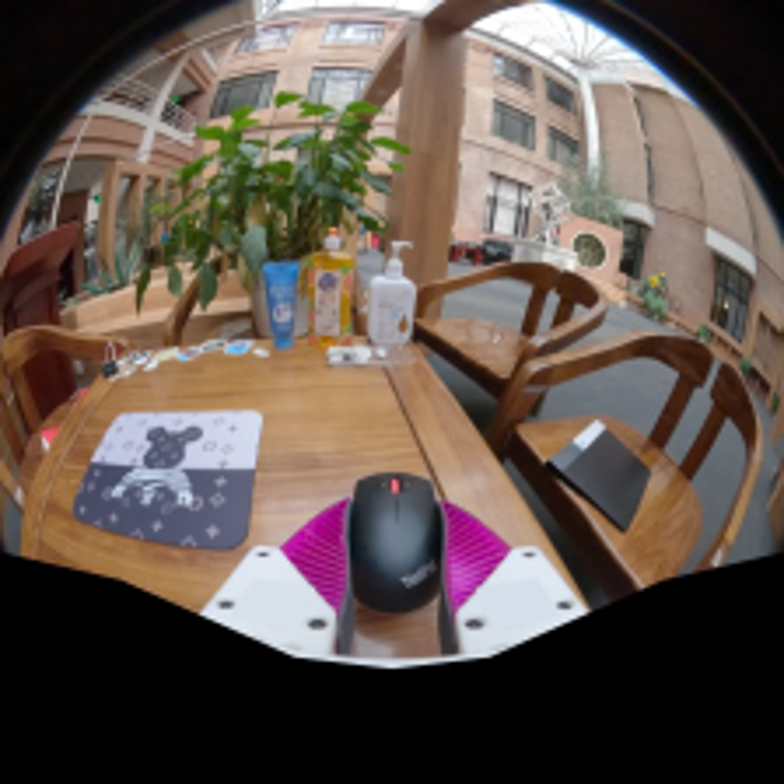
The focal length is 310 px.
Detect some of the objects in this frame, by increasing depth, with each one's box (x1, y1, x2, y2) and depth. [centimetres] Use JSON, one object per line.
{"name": "mouse pad", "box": [74, 410, 262, 550], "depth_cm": 24.8}
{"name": "yellow liquid bottle", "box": [308, 228, 357, 346], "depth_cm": 49.4}
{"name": "blue squeeze tube", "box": [262, 259, 301, 350], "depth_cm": 49.5}
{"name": "black notebook", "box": [550, 420, 651, 532], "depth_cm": 53.8}
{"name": "white pump bottle", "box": [368, 242, 416, 346], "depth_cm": 54.4}
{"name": "wooden chair", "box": [413, 262, 609, 434], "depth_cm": 100.8}

